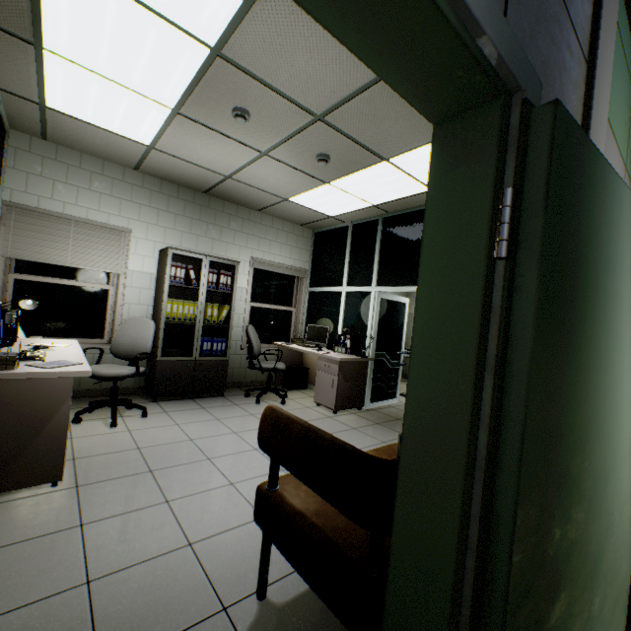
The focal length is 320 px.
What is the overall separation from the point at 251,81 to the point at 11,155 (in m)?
3.37

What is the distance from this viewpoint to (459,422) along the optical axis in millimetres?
840

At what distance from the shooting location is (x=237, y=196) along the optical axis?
5219mm

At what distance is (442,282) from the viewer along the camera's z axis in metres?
0.91

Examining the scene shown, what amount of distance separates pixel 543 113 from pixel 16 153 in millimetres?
5368

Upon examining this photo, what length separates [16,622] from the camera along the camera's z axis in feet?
4.44

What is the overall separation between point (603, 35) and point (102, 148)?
15.9 ft

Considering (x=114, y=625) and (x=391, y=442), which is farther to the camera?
(x=391, y=442)

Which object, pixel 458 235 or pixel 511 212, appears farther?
pixel 458 235

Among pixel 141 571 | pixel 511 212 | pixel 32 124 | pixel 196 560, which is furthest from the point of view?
pixel 32 124

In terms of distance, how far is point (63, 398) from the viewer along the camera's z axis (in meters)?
2.31

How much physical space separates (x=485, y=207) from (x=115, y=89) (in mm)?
3478

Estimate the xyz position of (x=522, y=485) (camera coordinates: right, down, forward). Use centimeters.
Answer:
(53, 43, 81)

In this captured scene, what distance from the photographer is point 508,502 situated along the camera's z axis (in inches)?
32.0

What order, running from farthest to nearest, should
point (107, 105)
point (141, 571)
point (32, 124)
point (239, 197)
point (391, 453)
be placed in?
point (239, 197)
point (32, 124)
point (107, 105)
point (391, 453)
point (141, 571)

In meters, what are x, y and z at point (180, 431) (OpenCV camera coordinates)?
(-1.52, 1.31, 3.56)

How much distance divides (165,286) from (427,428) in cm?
437

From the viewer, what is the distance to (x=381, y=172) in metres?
3.86

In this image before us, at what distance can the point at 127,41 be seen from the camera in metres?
2.30

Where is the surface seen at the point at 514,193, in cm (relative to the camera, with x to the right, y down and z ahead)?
(52, -32, 82)

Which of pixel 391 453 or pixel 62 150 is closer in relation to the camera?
pixel 391 453

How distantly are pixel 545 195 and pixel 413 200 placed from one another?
4.15 meters

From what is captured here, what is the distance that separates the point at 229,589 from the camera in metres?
1.62
